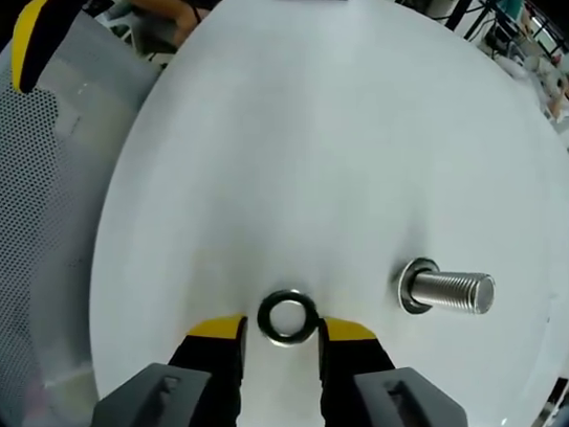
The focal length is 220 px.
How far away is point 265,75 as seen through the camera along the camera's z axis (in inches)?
6.15

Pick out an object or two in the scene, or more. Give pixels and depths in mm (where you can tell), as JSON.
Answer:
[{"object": "threaded upright bolt", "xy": [450, 289], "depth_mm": 79}, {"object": "white table", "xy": [328, 135], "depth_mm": 145}, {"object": "steel washer", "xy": [286, 299], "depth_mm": 122}, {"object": "mesh chair", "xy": [23, 176]}]

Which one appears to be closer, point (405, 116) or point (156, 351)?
point (156, 351)

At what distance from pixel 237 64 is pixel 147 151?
0.11 meters

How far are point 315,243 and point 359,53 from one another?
0.614 feet

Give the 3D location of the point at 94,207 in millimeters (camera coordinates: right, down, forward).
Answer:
(-154, -7, 133)

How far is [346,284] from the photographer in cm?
12.6

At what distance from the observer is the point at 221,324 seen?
0.09 metres

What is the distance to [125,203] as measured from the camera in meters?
0.13

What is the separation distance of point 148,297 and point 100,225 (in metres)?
0.07

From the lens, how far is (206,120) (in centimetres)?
14.6

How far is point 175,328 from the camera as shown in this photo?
11.6 cm

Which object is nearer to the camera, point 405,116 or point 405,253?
point 405,253

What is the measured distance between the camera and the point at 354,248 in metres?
0.13

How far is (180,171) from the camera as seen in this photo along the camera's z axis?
0.452ft

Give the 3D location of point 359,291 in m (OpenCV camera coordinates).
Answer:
(0.047, 0.047, 0.125)

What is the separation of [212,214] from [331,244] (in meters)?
0.07
